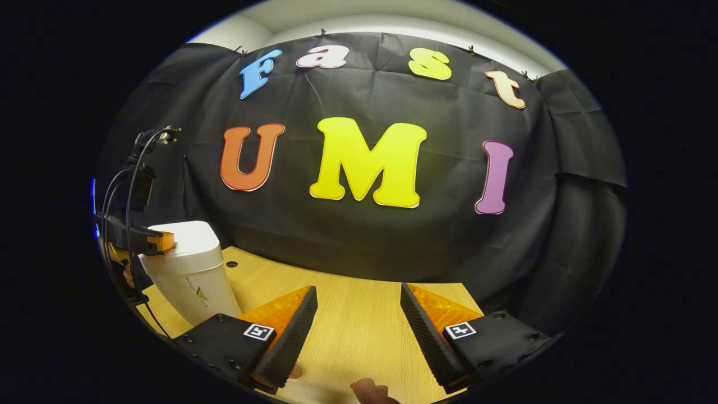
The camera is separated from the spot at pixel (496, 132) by 48 centimeters.
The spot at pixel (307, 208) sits 58 centimeters from the camera.
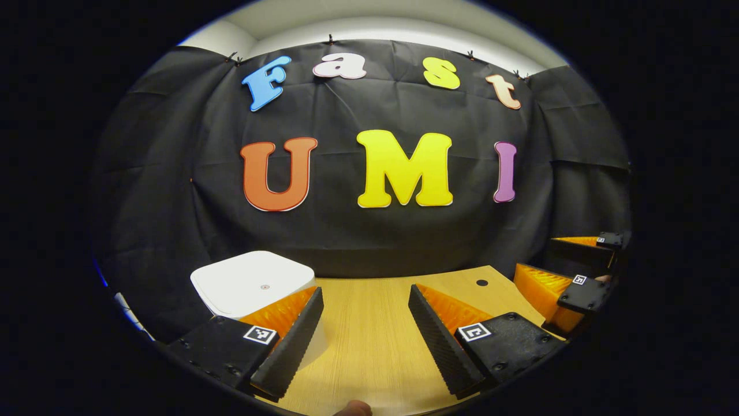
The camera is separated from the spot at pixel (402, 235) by 64 centimeters.
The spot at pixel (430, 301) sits 11 centimeters from the camera.
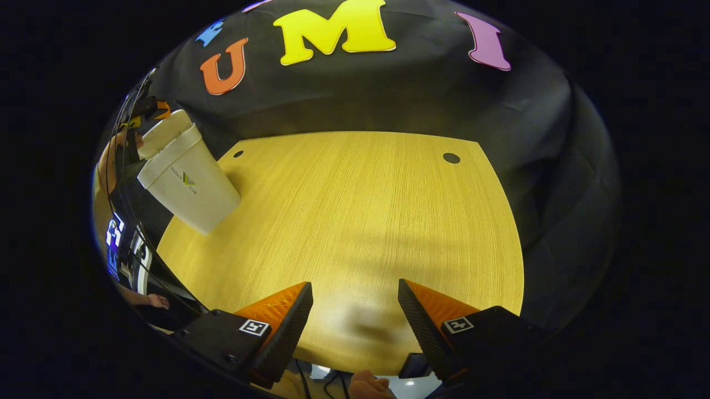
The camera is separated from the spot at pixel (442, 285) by 25 centimeters.
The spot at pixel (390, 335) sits 21 centimeters from the camera.
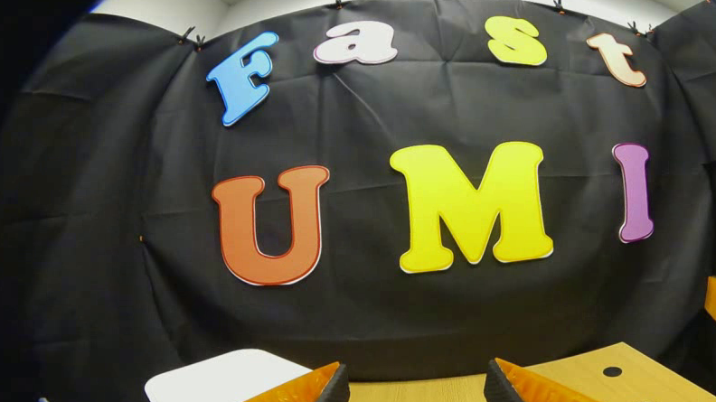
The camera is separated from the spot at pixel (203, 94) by 100 centimeters.
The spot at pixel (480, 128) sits 66 centimeters from the camera.
